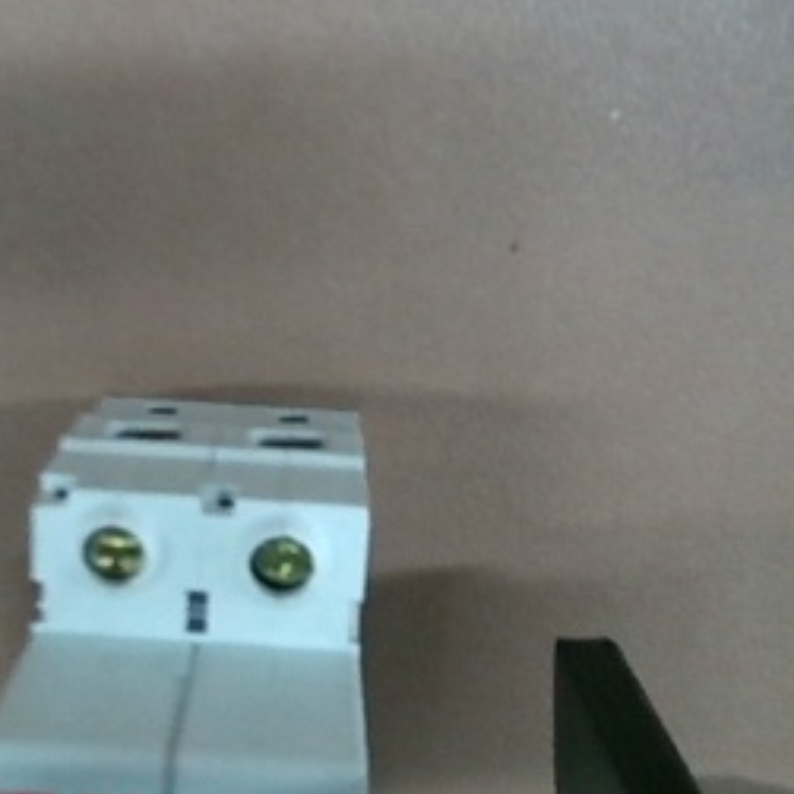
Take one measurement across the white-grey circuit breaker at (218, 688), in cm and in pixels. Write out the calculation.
Actual size ≈ 3.5 cm
Edges: (7, 688), (359, 688)
Size in the image = 359 - 7 = 352 px
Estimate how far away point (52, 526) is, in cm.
13.0
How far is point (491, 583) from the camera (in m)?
0.172
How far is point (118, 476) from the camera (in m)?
0.137
